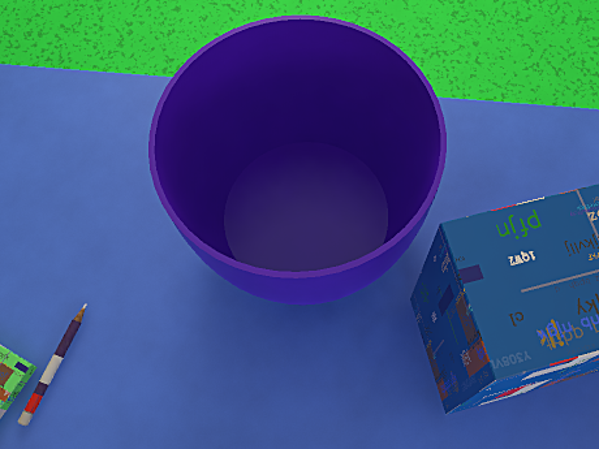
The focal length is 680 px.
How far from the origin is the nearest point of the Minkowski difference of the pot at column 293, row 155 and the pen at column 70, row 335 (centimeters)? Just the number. 11.6
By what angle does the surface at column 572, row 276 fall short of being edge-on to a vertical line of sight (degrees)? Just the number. 90
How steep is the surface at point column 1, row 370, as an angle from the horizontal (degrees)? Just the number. 0
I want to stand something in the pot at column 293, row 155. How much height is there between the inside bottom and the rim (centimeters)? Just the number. 15.3
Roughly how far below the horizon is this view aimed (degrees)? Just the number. 69
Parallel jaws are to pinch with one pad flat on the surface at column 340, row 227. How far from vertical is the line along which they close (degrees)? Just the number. 0
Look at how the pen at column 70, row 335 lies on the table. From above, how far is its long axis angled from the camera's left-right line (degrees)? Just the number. 69
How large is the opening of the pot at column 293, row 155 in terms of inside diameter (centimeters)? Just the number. 20.0
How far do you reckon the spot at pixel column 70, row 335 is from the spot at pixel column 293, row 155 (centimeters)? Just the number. 24.5
